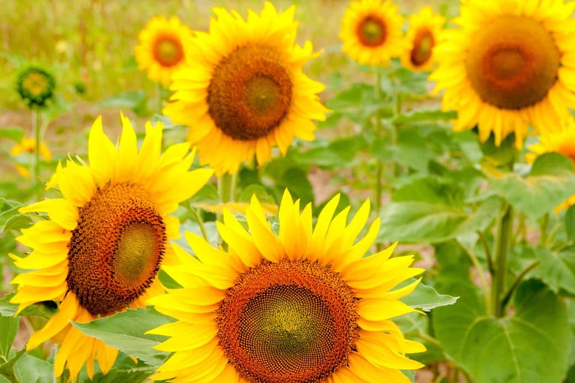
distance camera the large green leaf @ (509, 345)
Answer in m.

1.211 metres.

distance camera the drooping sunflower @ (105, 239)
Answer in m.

0.805 metres.

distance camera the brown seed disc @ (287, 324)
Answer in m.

0.753 metres.

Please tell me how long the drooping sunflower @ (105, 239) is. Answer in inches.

8.9 inches.

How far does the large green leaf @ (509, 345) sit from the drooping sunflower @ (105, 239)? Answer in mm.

595 millimetres.

